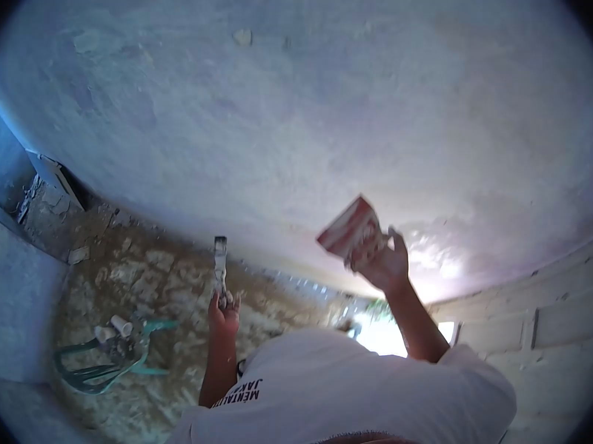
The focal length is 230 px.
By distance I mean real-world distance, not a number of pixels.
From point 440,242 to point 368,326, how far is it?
103.1 cm

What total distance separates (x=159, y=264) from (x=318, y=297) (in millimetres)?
1189

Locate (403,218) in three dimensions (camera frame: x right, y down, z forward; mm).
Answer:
(284, -10, 559)

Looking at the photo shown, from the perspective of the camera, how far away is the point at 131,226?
1.58 meters

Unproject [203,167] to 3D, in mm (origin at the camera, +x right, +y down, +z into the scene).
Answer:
(-279, -164, 633)

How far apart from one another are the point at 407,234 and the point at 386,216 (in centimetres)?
10.2

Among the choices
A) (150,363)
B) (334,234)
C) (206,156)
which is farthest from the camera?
(150,363)

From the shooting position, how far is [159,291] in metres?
1.39

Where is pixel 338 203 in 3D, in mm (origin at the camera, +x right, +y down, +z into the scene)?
(112, -48, 598)

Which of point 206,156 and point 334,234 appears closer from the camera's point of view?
point 334,234

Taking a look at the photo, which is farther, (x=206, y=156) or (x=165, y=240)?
(x=165, y=240)

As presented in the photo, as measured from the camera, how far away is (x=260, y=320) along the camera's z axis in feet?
4.47

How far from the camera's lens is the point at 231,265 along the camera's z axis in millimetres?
1468

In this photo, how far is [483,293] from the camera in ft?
2.63

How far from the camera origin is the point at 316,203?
2.077ft

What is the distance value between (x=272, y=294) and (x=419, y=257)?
3.325ft

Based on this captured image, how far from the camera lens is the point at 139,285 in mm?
1381

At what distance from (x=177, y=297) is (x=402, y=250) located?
1.50 metres

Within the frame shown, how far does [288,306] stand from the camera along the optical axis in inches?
56.59

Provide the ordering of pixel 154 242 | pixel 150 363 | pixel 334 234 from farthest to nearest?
1. pixel 154 242
2. pixel 150 363
3. pixel 334 234

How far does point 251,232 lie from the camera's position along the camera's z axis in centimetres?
101.0

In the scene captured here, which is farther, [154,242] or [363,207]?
[154,242]

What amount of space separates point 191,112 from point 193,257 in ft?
4.35
